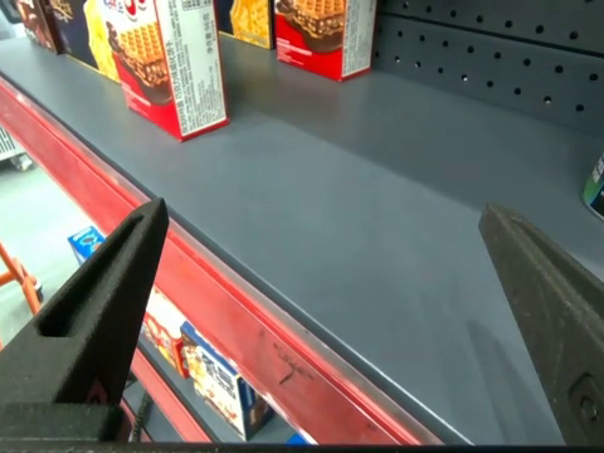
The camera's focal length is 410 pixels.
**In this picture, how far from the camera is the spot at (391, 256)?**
roughly 9.6 in

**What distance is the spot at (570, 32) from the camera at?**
roughly 12.9 in

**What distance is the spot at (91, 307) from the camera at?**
roughly 3.3 in

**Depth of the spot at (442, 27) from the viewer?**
roughly 15.5 in

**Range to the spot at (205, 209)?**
roughly 10.8 in

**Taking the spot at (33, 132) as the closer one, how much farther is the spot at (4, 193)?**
roughly 49.5 in

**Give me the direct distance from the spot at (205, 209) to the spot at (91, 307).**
roughly 7.6 in

